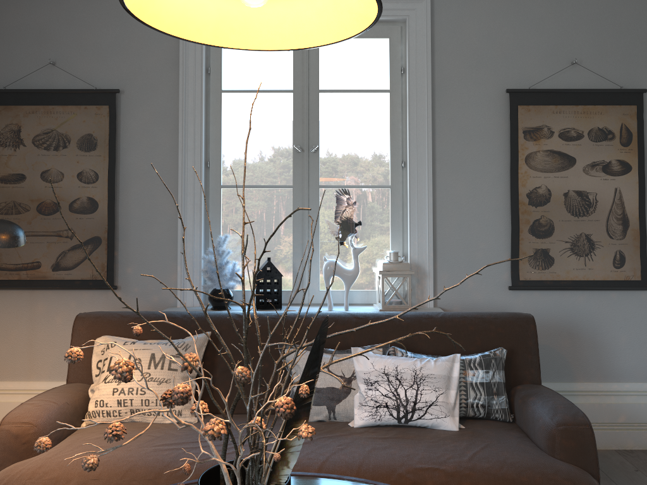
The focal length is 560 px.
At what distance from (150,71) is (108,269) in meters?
1.15

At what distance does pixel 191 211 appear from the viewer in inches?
125

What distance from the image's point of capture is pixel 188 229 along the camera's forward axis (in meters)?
3.18

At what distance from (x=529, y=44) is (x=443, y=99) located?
57 cm

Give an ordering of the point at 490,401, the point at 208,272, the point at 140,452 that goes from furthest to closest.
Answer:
the point at 208,272 > the point at 490,401 > the point at 140,452

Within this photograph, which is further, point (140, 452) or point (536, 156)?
point (536, 156)

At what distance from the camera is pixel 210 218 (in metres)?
3.24

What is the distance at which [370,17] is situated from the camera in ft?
3.71

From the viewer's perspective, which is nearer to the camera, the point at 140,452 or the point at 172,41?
the point at 140,452

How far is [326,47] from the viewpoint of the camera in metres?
3.20

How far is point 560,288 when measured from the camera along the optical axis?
3112 mm

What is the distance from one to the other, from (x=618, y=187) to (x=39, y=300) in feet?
10.9

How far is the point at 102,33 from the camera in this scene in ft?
10.5

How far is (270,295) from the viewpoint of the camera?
120 inches

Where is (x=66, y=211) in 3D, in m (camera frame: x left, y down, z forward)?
(1.46, -0.15, 3.17)

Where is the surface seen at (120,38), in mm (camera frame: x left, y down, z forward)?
(1158, -1144, 3193)

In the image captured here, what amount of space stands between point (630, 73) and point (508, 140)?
2.56ft

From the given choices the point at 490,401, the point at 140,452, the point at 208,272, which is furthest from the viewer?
the point at 208,272

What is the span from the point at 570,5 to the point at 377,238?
5.56ft

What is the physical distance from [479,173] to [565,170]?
1.53 feet

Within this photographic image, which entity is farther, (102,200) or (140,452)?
(102,200)

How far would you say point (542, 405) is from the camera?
2196 mm

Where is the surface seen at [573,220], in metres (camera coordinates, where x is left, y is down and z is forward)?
(-1.39, -0.10, 3.11)
